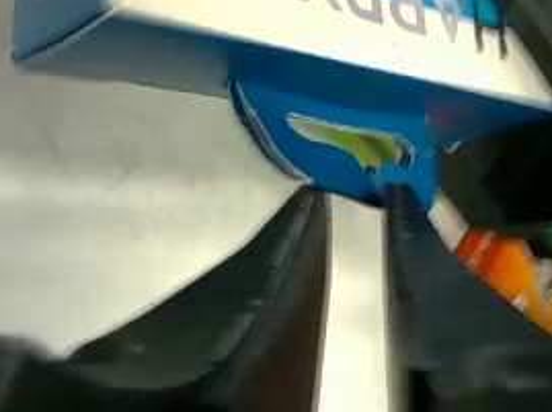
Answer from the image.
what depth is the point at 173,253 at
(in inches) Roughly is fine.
11in
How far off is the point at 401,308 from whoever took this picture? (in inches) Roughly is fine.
3in
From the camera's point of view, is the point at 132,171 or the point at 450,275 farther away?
the point at 132,171
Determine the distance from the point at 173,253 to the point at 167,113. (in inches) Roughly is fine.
2in
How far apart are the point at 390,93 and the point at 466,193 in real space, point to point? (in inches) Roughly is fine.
3in
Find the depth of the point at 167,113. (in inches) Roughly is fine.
11in
